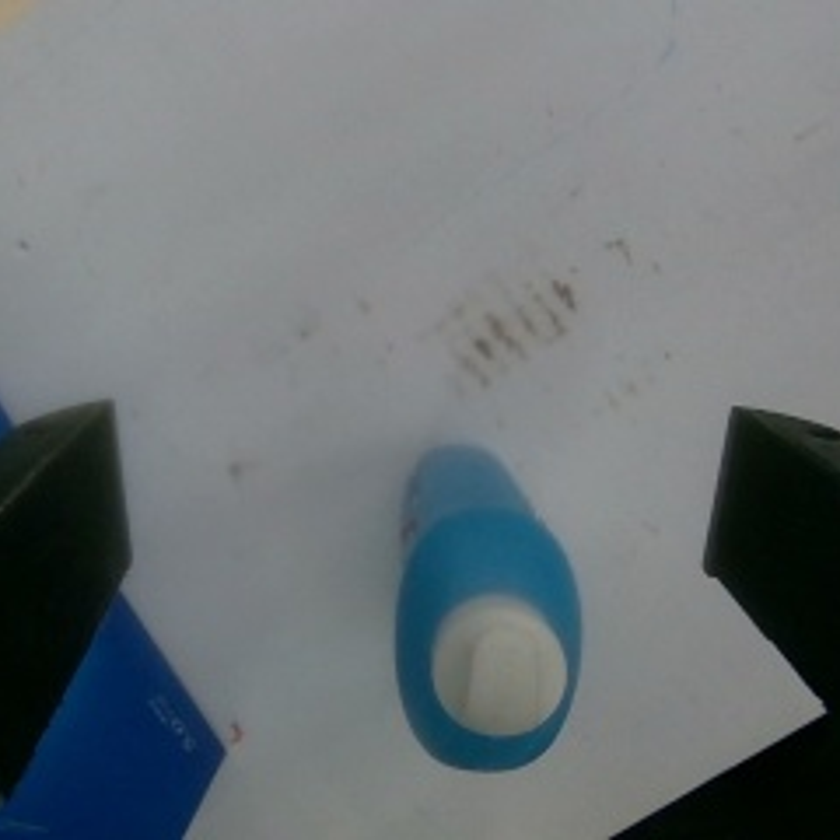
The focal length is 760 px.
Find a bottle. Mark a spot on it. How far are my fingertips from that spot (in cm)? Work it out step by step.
Where the fingertips would meet: pixel (408, 470), depth ~ 11.4 cm
Bottle: pixel (484, 631), depth ~ 18.2 cm
Ahead = object depth - fingertip depth = 18.2 - 11.4 = 6.8 cm
Right of the fingertips ~ 2.4 cm
Down from the fingertips ~ 4.3 cm
Straight-line distance = sqrt(ahead**2 + right**2 + down**2) = sqrt(6.8**2 + 2.4**2 + 4.3**2) = 8.4 cm
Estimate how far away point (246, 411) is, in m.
0.38
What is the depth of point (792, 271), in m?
0.35
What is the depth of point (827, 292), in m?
0.35
